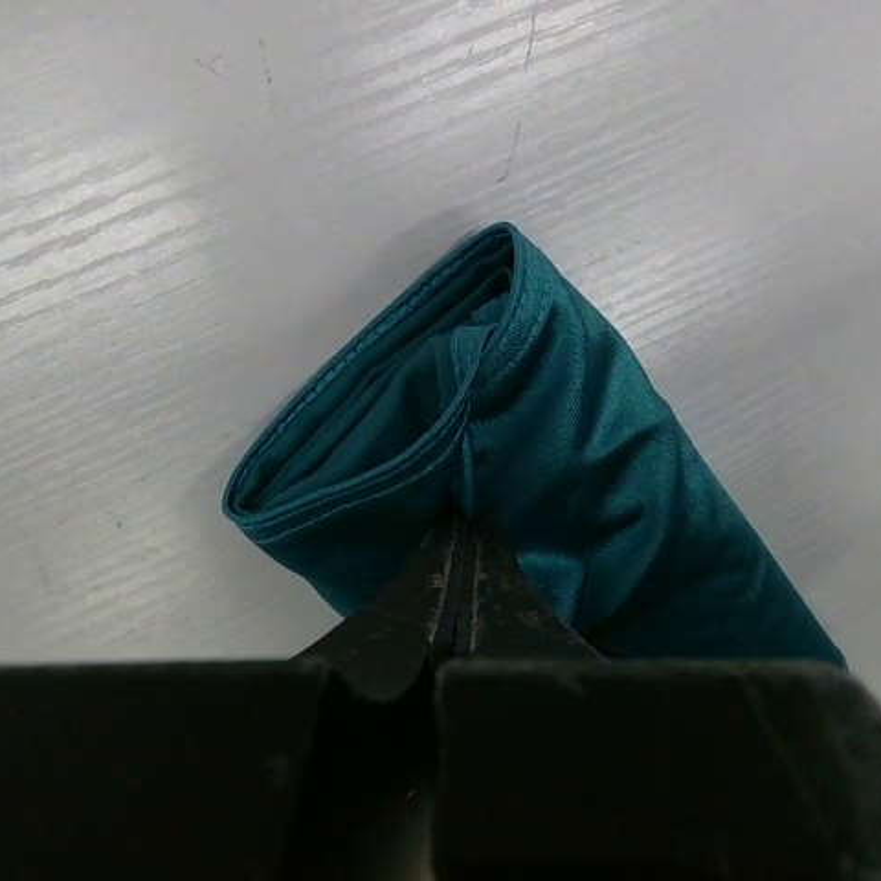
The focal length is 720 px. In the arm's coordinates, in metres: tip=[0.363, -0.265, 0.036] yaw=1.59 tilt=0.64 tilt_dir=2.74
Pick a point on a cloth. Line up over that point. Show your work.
Cloth: pixel (490, 399)
Where the gripper would land: (445, 491)
Error right in the image ≈ 0.006 m
Error up in the image ≈ 0.026 m
Image right, in the arm's axes = (cos(yaw), sin(yaw)) = (cos(1.59), sin(1.59)) = (-0.019, 1.000)
Image up, in the arm's axes = (-sin(yaw), cos(yaw)) = (-1.000, -0.019)
Move = error right × image right + error up × image up = 0.006 × (-0.019, 1.000) + 0.026 × (-1.000, -0.019) = (-0.026, 0.006) m
Target = tip + move = (0.363, -0.265) + (-0.026, 0.006) = (0.337, -0.259) m
Length of the move = √((-0.026)² + 0.006²) = 0.027 m
Lined up already (within 0.02 m)? 0.027 ≥ 0.02, so no
